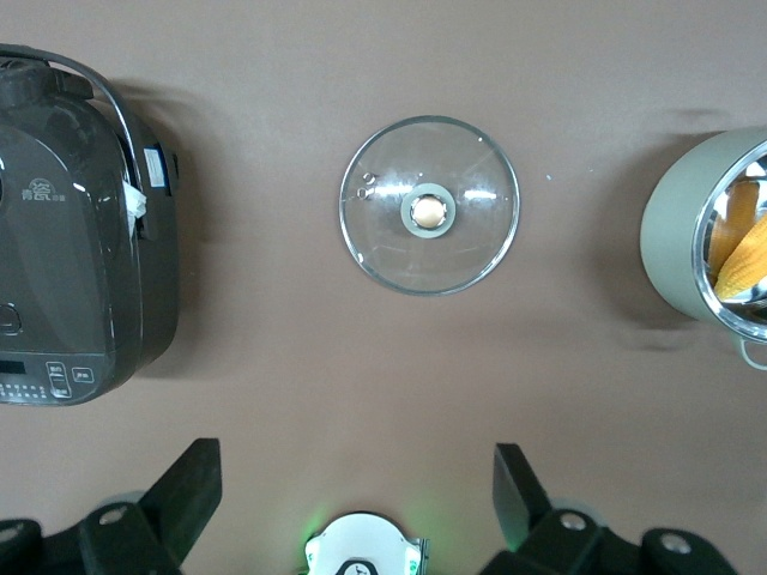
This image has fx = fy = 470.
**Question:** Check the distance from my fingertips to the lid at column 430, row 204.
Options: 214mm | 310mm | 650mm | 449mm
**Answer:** 449mm

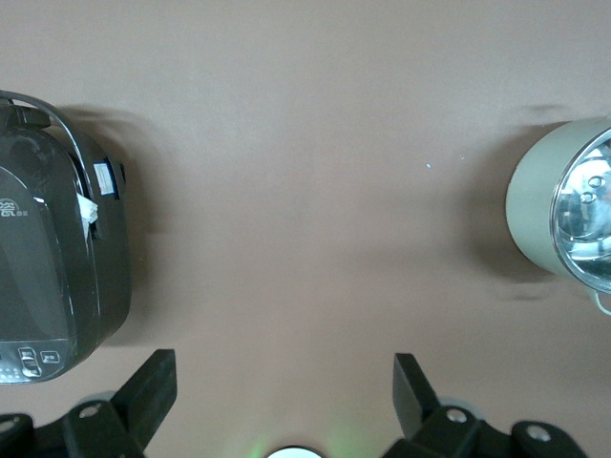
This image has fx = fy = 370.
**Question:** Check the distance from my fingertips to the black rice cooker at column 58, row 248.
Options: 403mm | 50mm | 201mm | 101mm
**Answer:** 403mm

